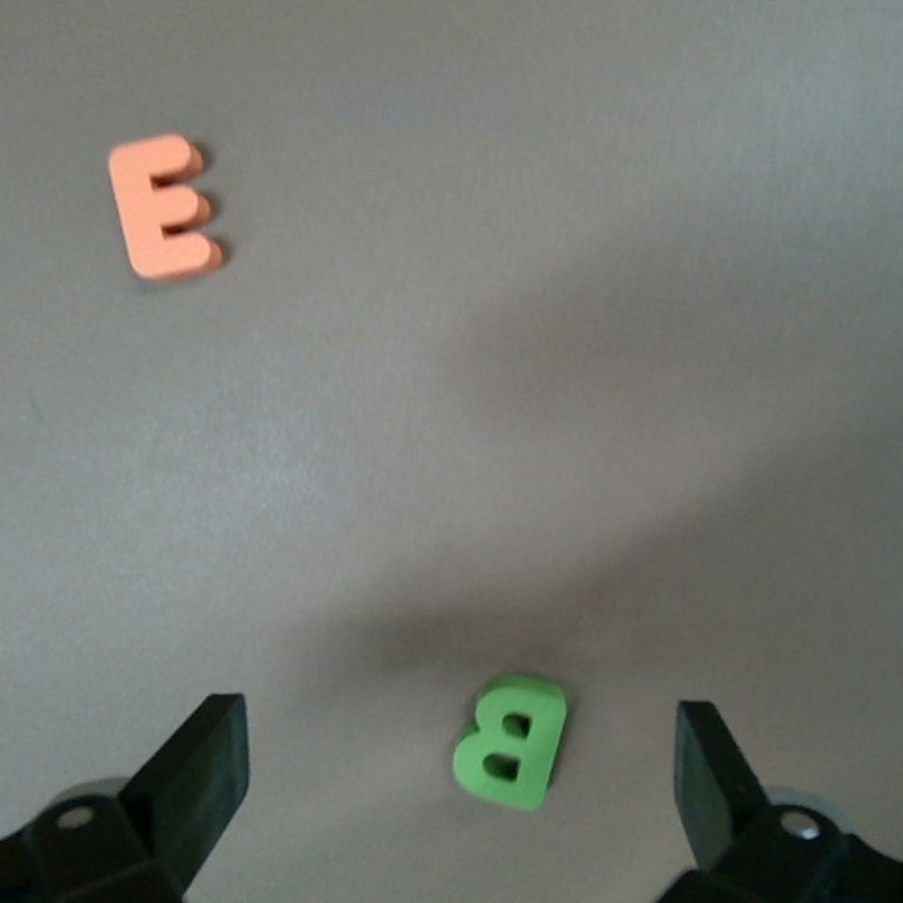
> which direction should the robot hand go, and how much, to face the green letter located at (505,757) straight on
Right by 0.4 inches, down by 0.7 inches
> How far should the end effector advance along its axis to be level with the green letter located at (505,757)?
1.0 inches
